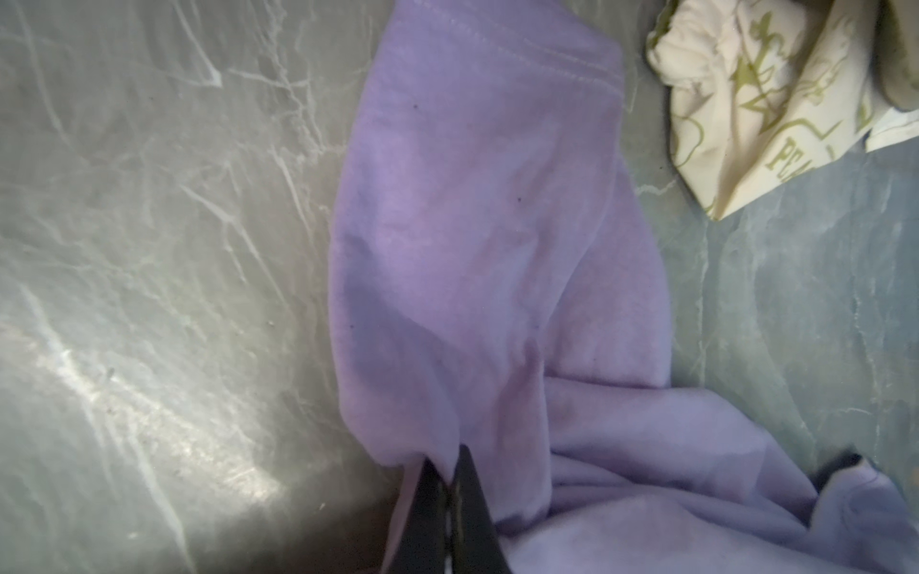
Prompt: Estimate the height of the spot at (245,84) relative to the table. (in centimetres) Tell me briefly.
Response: It's 0.0cm up.

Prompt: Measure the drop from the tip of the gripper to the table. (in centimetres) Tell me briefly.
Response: The tips are 2.5cm up.

